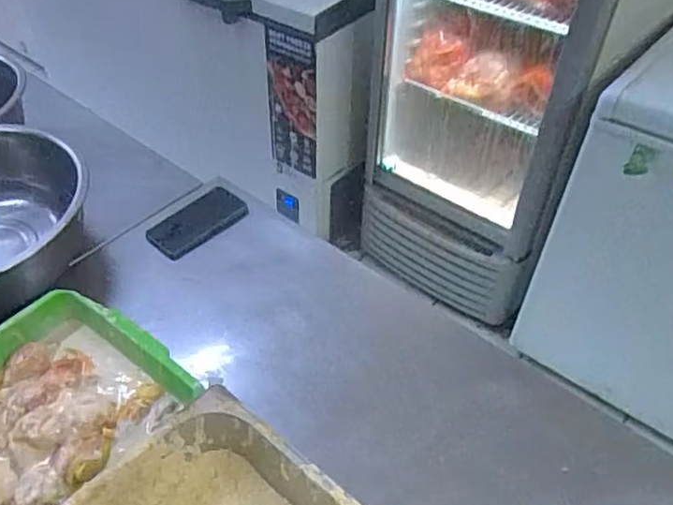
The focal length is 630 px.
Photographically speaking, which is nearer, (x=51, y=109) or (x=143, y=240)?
(x=143, y=240)

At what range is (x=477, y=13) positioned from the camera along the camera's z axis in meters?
1.540

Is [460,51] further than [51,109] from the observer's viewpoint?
Yes

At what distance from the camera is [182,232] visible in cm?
100.8

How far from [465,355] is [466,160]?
42.07 inches

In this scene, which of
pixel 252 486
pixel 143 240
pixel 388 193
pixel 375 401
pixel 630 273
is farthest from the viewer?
pixel 388 193

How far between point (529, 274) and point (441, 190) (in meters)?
0.340

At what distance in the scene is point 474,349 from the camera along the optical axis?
82.0cm

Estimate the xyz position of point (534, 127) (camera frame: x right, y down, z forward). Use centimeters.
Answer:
(46.1, -28.9, 160.9)

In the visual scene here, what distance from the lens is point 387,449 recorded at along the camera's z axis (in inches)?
30.01

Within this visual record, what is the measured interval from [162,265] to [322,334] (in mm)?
288

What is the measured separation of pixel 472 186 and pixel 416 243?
21.9cm

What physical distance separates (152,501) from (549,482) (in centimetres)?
44.2

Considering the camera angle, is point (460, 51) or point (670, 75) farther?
point (460, 51)

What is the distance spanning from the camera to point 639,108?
4.182 ft

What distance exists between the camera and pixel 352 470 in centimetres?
75.2

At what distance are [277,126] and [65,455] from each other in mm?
1385

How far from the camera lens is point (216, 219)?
1.042 meters

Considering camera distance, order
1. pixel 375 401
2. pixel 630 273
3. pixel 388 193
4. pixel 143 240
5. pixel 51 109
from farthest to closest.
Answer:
1. pixel 388 193
2. pixel 630 273
3. pixel 51 109
4. pixel 143 240
5. pixel 375 401

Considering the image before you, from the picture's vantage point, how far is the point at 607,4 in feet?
4.233

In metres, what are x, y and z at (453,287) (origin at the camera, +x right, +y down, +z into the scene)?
(0.331, 0.106, 1.888)

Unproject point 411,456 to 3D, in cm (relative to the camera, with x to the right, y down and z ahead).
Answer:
(8.8, 24.6, 75.5)

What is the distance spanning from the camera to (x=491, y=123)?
66.14 inches
